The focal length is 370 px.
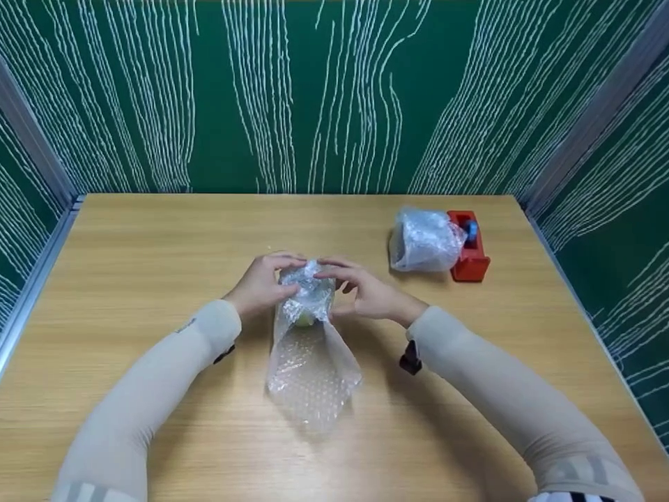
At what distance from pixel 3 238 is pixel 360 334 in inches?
29.41

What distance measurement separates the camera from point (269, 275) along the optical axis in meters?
0.585

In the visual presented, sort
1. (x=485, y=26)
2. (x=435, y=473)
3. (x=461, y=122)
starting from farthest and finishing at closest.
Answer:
(x=461, y=122) > (x=485, y=26) > (x=435, y=473)

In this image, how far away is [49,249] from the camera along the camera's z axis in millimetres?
788

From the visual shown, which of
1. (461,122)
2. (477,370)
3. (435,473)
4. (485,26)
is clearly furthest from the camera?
(461,122)

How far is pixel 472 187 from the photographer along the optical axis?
1011 mm

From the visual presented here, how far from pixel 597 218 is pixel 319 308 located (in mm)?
662

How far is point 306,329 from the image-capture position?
0.705m

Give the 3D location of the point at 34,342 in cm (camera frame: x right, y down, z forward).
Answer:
(-56.5, 17.3, 62.0)

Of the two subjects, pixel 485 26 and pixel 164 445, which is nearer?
pixel 164 445

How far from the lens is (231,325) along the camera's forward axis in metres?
0.531

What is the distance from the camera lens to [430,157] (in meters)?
0.916

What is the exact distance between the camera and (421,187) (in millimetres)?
988

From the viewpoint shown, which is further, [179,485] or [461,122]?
[461,122]

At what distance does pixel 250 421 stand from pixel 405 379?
279 millimetres

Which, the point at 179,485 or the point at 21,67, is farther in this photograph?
the point at 21,67

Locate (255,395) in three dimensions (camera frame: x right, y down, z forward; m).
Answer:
(-0.134, 0.245, 0.613)

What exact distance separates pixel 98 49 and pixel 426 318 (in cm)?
73.9

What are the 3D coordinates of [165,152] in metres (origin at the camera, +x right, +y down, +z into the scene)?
(-0.395, -0.231, 0.820)

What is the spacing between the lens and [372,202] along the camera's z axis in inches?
37.50

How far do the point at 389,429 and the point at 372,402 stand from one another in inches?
1.87

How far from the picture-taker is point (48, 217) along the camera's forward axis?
83.0 centimetres

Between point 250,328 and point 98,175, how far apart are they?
56.4 cm
